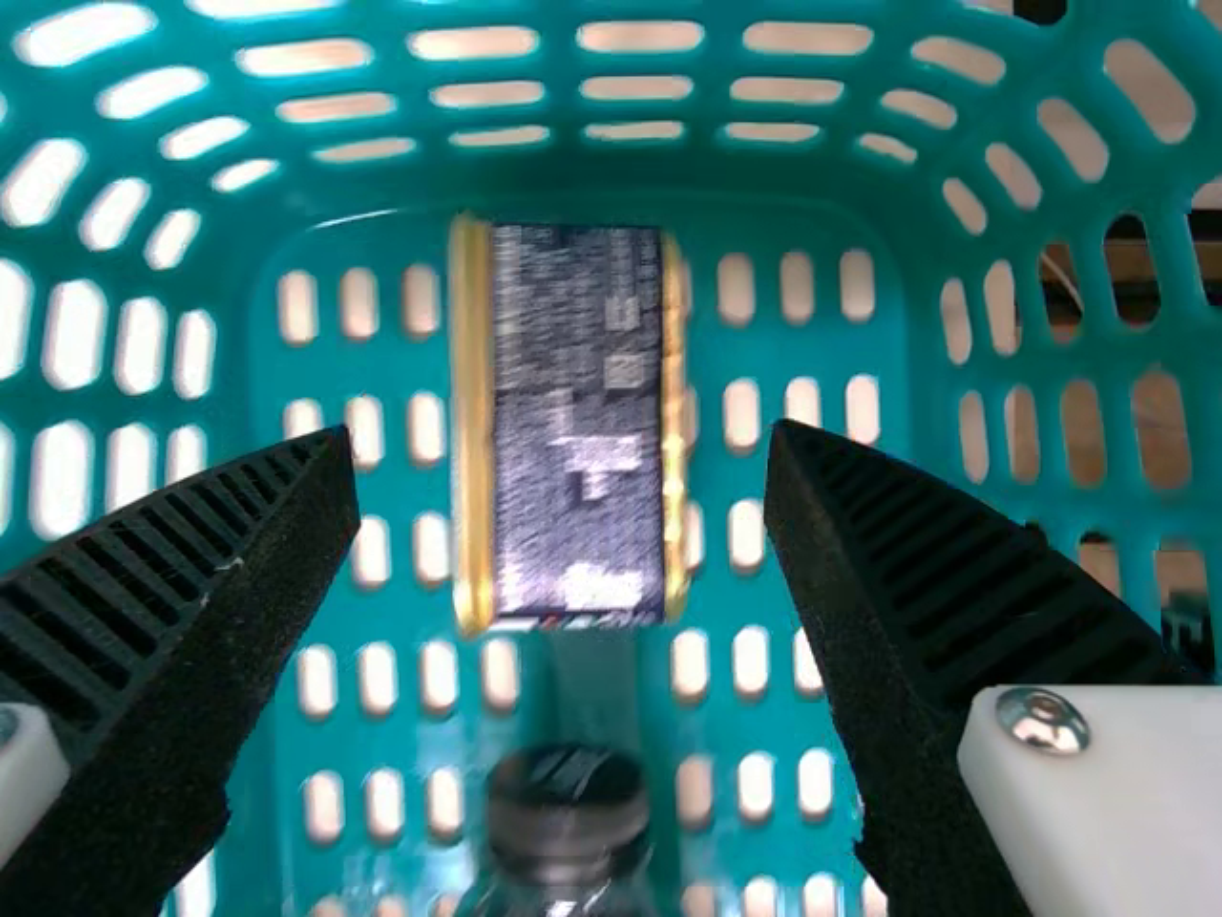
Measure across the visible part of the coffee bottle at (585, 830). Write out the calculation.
Physical size: about 4.5 cm
Opposite edges: (485, 830), (648, 830)
Apparent size = 648 - 485 = 163 px
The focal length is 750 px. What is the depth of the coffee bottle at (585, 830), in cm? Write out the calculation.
Depth = focal length * physical size / apparent size = 750 * 4.5 / 163 = 20.7 cm
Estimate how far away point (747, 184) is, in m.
0.221
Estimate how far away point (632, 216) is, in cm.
22.3
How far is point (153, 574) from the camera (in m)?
0.088
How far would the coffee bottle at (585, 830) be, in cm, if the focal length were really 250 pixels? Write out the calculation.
Depth = focal length * physical size / apparent size = 250 * 4.5 / 163 = 6.9 cm
